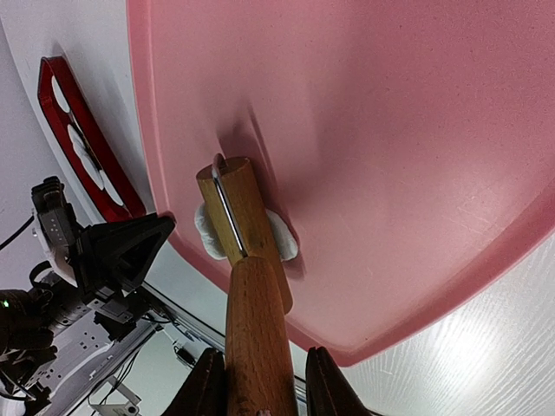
the rolling pin located at column 257, row 321 depth value (centimeters) = 10.0
the dough located at column 282, row 237 camera depth (centimeters) = 17.0
depth to the point at column 424, row 57 (centimeters) = 7.8
camera-to-point at column 298, row 194 distance (centimeters) = 15.3
the point at column 499, row 380 depth from viewpoint (centimeters) = 13.8
the point at column 140, row 274-the point at column 491, row 317 closer to camera = point at column 491, row 317
depth of the point at column 96, row 270 (centimeters) = 22.4
camera-to-point at column 408, row 106 distance (centimeters) = 9.2
